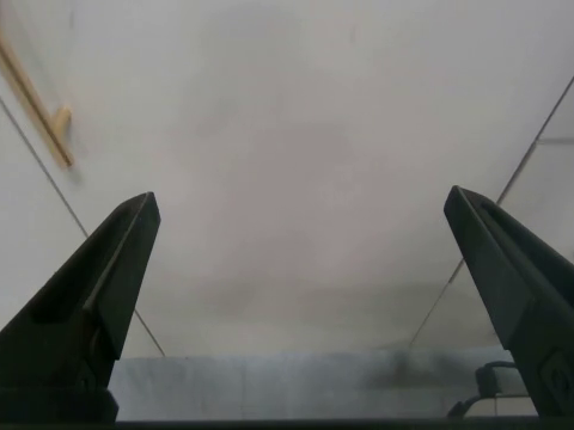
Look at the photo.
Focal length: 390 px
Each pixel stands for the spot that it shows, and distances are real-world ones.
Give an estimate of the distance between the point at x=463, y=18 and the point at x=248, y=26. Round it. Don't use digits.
thirteen centimetres
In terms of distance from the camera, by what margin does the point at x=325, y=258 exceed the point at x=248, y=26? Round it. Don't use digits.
twenty centimetres
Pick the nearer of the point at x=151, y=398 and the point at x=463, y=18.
the point at x=463, y=18
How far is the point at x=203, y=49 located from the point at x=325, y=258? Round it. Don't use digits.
twenty-six centimetres
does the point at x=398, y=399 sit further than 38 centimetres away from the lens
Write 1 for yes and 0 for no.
1
